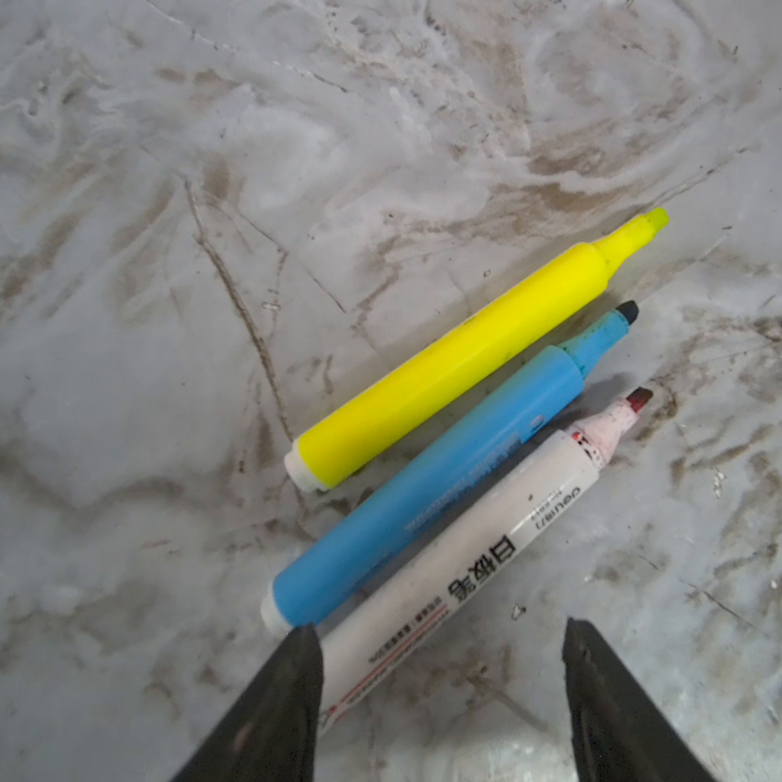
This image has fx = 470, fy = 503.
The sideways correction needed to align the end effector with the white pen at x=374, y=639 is 1.7cm left.
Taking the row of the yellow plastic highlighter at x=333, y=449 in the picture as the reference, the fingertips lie below it.
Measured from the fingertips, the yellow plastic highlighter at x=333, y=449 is 5.1cm away.
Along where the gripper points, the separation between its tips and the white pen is 1.0cm.
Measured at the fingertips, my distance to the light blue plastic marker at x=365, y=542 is 3.2cm.
